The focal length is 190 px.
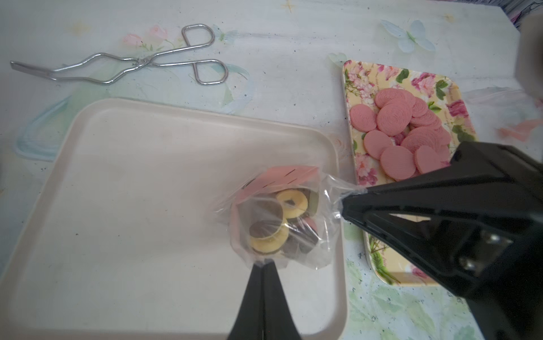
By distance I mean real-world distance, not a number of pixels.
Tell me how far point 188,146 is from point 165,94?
79 millimetres

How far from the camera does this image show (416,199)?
116 mm

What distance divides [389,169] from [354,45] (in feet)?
0.752

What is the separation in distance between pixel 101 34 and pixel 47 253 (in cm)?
27.0

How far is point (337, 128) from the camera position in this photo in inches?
10.96

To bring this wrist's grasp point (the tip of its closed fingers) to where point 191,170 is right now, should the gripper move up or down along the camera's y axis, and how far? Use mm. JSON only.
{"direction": "up", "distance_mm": 44}

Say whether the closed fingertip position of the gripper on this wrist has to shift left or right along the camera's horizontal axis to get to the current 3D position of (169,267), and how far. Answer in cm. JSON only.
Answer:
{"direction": "left", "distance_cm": 9.4}

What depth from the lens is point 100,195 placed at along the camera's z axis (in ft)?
0.651

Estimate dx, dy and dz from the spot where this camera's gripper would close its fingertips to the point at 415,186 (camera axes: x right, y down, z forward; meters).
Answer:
(0.093, -0.038, 0.023)

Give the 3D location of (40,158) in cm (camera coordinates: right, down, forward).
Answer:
(-24.3, -0.6, 20.4)

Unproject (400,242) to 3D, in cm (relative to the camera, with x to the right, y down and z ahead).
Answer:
(9.4, 5.1, 13.2)

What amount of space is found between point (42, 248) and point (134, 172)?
0.313ft

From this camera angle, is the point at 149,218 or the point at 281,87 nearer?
the point at 149,218

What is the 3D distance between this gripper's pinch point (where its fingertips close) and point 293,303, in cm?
13.1

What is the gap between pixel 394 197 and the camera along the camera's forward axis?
0.125m

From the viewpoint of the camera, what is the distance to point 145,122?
233 millimetres

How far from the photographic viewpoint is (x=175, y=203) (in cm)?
20.8

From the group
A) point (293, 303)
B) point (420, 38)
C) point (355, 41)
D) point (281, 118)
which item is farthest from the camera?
point (420, 38)

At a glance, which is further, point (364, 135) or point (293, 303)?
point (364, 135)

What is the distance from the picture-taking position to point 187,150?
0.755 feet

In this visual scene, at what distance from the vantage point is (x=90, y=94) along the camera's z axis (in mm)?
237

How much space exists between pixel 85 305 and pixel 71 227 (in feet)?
0.222

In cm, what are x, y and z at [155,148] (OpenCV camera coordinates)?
(-13.0, -1.8, 22.5)

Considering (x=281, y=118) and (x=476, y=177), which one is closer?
(x=476, y=177)

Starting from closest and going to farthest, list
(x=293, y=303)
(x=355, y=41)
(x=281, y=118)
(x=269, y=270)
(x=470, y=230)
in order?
(x=269, y=270)
(x=470, y=230)
(x=293, y=303)
(x=281, y=118)
(x=355, y=41)

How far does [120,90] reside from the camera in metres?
0.246

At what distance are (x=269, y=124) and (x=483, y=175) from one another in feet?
0.643
